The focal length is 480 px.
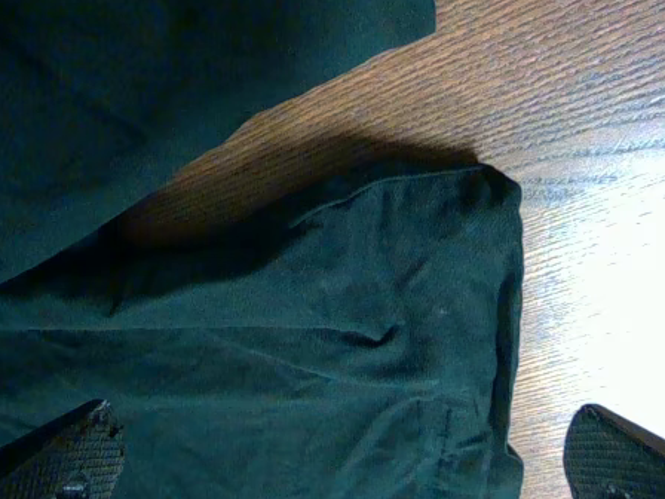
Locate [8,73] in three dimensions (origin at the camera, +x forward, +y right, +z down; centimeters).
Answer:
(18.4, -12.3, -6.7)

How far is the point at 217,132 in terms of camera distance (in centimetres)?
19.3

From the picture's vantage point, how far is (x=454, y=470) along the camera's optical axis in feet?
0.768

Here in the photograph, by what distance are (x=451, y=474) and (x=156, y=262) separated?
17.3 centimetres

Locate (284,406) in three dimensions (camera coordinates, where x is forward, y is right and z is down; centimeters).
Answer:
(23.1, -2.3, 7.5)

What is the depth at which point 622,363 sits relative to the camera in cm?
20.6

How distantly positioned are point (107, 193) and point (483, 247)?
153 millimetres

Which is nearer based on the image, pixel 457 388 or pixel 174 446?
pixel 457 388

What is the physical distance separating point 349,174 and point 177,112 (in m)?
0.070

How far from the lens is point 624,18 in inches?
6.29

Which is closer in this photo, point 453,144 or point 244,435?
point 453,144

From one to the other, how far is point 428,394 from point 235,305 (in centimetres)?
9.6

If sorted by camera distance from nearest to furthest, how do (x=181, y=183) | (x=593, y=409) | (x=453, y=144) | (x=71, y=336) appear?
(x=593, y=409)
(x=453, y=144)
(x=181, y=183)
(x=71, y=336)

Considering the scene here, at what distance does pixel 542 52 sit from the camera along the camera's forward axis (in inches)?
6.60

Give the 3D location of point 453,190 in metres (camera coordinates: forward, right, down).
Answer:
(0.186, 0.047, -0.023)

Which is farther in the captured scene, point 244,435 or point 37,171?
point 244,435

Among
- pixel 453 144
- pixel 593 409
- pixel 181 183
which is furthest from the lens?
pixel 181 183

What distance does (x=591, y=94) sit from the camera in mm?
170

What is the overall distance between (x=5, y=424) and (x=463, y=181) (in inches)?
10.71

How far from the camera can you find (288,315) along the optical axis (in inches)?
7.87

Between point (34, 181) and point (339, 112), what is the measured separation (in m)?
0.126

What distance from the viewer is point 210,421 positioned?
244 mm

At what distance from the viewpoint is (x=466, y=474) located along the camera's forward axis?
234mm
